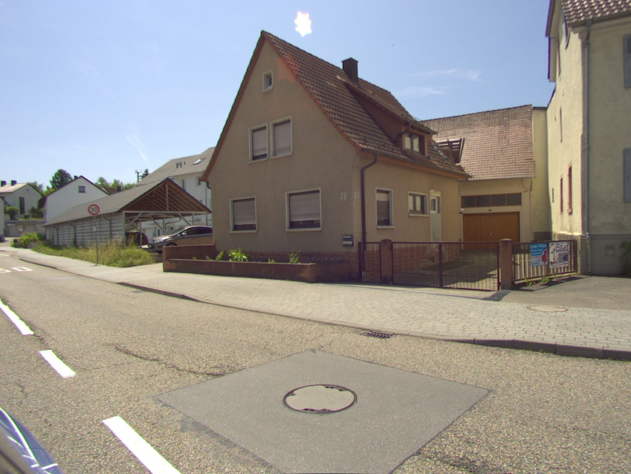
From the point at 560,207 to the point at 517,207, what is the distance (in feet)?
19.5

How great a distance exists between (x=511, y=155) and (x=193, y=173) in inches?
1379

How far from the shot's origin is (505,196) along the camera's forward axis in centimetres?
2484

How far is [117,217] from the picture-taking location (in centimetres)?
2560

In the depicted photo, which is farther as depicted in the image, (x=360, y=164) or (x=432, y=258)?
(x=432, y=258)

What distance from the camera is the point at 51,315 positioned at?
27.4 ft

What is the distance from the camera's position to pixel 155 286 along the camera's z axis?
12220 millimetres

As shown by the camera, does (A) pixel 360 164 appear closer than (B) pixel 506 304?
No

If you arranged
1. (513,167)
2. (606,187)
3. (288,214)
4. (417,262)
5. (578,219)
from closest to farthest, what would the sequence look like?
(606,187) < (578,219) < (288,214) < (417,262) < (513,167)

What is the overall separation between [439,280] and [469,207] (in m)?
14.0

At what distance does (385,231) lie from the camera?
47.1 feet

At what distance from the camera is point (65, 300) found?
1047 centimetres

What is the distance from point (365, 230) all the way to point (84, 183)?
191ft

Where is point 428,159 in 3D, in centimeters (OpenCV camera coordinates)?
(496, -328, 1701)

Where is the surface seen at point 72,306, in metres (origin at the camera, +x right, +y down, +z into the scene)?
(-5.72, 1.58, 9.51)

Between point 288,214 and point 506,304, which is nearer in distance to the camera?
point 506,304

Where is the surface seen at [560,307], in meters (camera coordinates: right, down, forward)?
(4.61, 1.29, 7.25)

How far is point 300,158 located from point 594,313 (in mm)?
10280

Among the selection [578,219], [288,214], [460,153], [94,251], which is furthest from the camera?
[94,251]

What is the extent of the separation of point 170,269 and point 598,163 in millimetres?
15364

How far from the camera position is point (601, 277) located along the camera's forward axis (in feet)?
35.1

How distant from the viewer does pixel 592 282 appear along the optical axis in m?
9.90

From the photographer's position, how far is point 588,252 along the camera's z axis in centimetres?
1124
